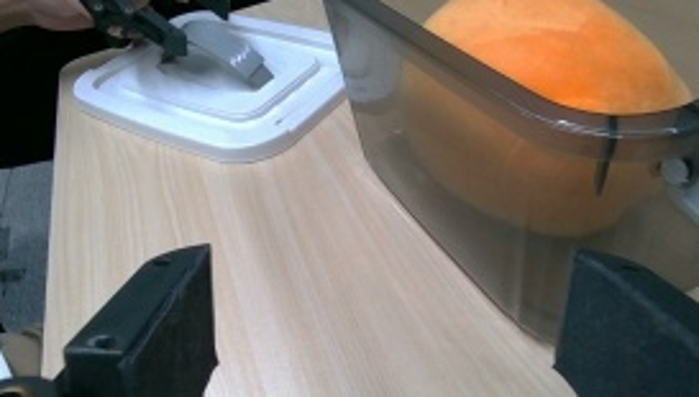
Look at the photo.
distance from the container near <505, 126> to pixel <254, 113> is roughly 272 millimeters
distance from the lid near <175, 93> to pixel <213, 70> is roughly 41 millimeters
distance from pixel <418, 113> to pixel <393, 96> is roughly 22 millimeters
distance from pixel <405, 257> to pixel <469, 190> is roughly 76 millimeters
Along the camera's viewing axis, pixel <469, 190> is 235 millimeters out.
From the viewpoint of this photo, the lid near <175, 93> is 452 millimeters away.
